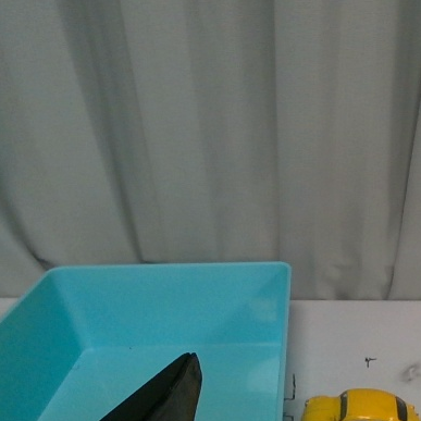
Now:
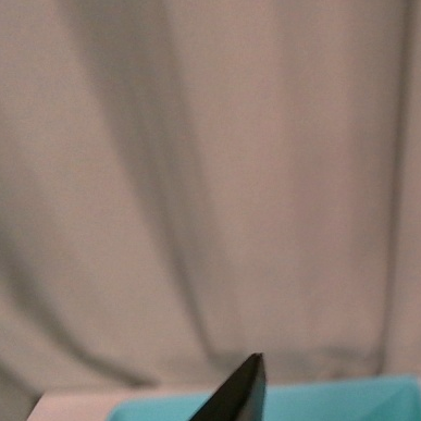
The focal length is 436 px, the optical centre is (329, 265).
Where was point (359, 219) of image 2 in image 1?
[250, 104]
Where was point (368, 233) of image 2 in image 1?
[258, 118]
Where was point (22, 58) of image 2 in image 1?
out of view
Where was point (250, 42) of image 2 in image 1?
out of view
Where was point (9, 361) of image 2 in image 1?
out of view
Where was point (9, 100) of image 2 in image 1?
out of view
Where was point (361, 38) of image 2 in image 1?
out of view
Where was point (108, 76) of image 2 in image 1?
out of view
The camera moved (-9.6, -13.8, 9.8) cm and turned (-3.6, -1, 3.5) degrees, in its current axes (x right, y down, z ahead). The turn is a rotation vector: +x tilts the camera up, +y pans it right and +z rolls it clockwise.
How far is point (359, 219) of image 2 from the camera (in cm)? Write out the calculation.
Same point in image 1: (250, 104)
Lens distortion: small
Without the rotation = (250, 104) rotated by (3.6, 1, -3.5) degrees = (245, 78)
Disparity in y = 78 − 219 = -141 px
Pixels from centre = 78 − 265 = -187 px
Depth = (focal length × move down − pixels from centre × move ahead) / disparity = (436 × (-13.8) − (-187) × 9.8) / (-141) = (-6016.8 − (-1832.6)) / (-141) = -4184.2 / (-141) = 29.7 cm
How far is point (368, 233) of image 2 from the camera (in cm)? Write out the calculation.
Same point in image 1: (258, 118)
Lens distortion: small
Without the rotation = (258, 118) rotated by (3.6, 1, -3.5) degrees = (254, 92)
Disparity in y = 92 − 233 = -141 px
Pixels from centre = 92 − 265 = -173 px
Depth = (focal length × move down − pixels from centre × move ahead) / disparity = (436 × (-13.8) − (-173) × 9.8) / (-141) = (-6016.8 − (-1695.4)) / (-141) = -4321.4 / (-141) = 30.6 cm
